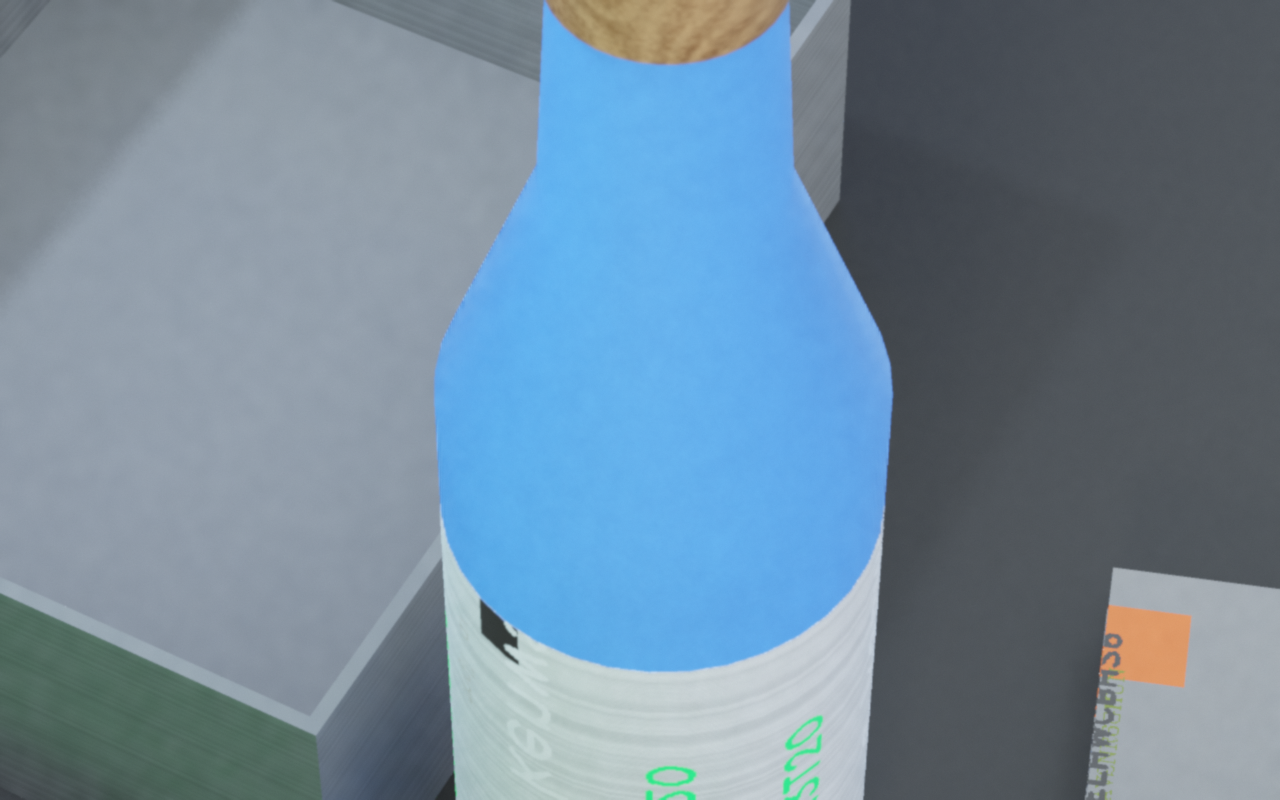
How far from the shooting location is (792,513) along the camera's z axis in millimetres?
545

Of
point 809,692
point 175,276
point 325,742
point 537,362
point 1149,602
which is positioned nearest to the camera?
point 537,362

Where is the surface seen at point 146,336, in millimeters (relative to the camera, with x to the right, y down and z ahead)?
(-85, -11, 744)

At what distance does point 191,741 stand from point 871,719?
0.117 meters

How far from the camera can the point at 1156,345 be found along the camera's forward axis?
747mm

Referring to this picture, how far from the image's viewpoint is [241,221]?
29.94 inches

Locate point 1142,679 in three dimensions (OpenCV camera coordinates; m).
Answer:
(0.080, 0.045, 0.687)

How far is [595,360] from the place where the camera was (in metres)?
0.530

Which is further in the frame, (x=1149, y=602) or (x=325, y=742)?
(x=1149, y=602)

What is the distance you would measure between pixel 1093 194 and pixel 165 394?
169mm

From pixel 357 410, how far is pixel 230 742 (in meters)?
0.107

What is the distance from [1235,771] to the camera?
676mm

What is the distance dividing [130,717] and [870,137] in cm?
19.9

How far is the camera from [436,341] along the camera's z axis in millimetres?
743

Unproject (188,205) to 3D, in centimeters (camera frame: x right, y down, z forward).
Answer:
(-8.0, -3.4, 76.3)

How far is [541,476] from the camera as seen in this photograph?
0.542 meters

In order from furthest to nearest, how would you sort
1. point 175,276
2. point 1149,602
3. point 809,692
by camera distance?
point 175,276 → point 1149,602 → point 809,692

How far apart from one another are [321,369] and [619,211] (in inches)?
9.09

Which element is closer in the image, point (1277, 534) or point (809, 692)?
point (809, 692)

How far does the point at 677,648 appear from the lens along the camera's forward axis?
55.8cm

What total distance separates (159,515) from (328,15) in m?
0.118

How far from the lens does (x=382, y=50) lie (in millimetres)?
787
